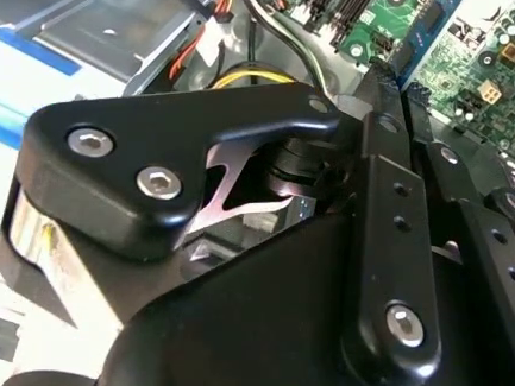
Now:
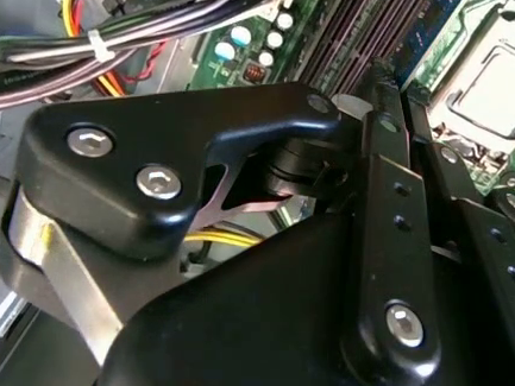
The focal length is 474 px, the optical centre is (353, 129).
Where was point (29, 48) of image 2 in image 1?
out of view
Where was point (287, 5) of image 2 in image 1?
out of view
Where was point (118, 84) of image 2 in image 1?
out of view
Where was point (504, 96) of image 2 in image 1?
out of view
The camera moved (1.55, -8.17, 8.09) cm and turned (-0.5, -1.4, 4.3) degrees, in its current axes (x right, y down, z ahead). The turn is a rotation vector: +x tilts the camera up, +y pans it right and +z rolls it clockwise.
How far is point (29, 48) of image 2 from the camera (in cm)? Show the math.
In image 1: out of view, so can't triangulate
Depth by eye ≈ 12.0 cm
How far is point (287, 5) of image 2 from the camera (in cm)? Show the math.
In image 1: out of view, so can't triangulate
Depth by eye ≈ 16.5 cm
